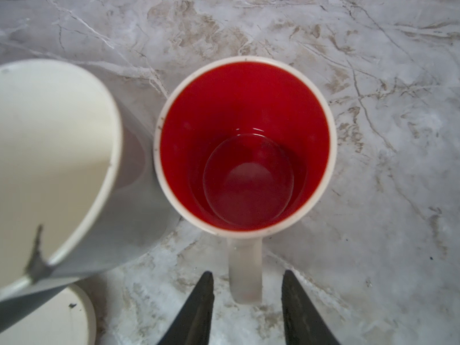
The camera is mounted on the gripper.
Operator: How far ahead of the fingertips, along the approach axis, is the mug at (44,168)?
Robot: 1 inch
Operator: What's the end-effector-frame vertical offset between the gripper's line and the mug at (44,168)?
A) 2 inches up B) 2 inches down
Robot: A
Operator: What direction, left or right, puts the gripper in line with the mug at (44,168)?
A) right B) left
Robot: B
